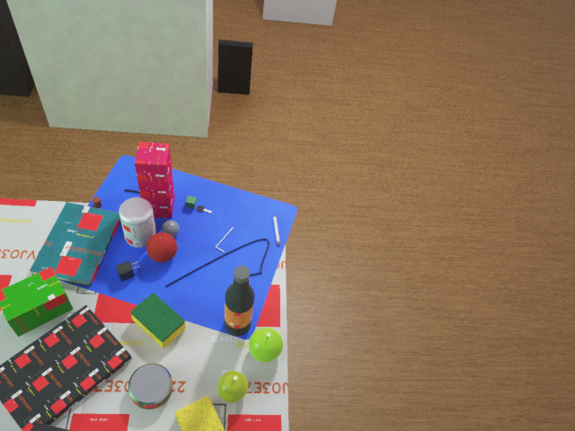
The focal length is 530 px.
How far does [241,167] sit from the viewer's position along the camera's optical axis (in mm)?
2649

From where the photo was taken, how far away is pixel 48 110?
8.444 ft

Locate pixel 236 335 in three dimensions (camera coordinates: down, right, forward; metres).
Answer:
(0.265, -0.112, 1.177)

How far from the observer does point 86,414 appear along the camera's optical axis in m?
1.052

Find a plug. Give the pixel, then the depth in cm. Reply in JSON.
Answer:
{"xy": [126, 270], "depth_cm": 120.6}

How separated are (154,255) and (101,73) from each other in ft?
4.846

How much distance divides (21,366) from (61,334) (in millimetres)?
93

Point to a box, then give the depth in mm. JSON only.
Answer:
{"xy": [33, 302], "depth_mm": 1096}

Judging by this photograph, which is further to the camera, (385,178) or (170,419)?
(385,178)

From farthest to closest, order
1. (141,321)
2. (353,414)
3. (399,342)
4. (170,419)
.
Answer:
(399,342)
(353,414)
(141,321)
(170,419)

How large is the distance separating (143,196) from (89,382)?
43.4cm

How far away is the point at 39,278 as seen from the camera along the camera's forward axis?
112.7 centimetres

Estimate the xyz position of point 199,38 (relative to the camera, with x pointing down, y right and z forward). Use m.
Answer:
(-0.750, -0.370, 2.255)

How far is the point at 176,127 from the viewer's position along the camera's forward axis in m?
2.677

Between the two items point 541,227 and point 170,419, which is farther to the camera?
point 541,227

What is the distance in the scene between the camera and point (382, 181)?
8.853 feet

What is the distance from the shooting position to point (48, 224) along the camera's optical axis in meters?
1.295

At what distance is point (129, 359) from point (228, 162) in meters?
1.639

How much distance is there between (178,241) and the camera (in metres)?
1.307

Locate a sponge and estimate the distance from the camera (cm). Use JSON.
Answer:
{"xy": [158, 320], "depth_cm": 113.9}
